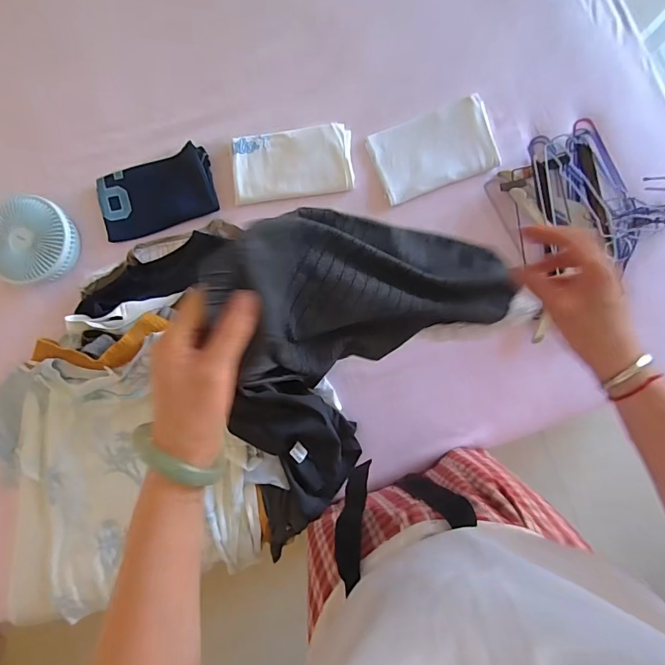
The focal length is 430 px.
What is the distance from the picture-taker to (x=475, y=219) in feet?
2.767

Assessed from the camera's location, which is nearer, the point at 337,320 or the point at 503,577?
the point at 503,577

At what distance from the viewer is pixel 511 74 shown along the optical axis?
890 millimetres

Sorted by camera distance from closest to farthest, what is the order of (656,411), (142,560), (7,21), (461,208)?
(142,560) < (656,411) < (461,208) < (7,21)

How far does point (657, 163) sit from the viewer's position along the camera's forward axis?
85.6 centimetres

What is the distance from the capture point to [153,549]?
0.901 ft

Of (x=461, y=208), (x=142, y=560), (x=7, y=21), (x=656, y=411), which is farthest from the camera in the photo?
(x=7, y=21)

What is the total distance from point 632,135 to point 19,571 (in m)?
1.545

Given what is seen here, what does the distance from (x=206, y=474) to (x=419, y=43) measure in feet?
3.189

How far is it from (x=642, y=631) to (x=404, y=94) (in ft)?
3.152

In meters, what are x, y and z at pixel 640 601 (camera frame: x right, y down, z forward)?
(0.213, 0.187, 0.298)

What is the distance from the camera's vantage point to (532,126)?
34.82 inches

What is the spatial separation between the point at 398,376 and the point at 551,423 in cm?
33.1

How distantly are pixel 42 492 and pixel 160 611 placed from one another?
790 millimetres

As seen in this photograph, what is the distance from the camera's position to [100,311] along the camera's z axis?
0.846m

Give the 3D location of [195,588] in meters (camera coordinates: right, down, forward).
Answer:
(-0.099, 0.185, 0.308)

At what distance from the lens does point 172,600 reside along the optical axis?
0.935 ft

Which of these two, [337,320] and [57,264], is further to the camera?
[57,264]

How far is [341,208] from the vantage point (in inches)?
34.33

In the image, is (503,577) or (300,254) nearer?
(503,577)

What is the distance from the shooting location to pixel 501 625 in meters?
0.227

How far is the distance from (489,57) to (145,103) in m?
0.750

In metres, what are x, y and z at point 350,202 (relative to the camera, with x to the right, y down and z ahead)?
(0.037, -0.267, 0.873)
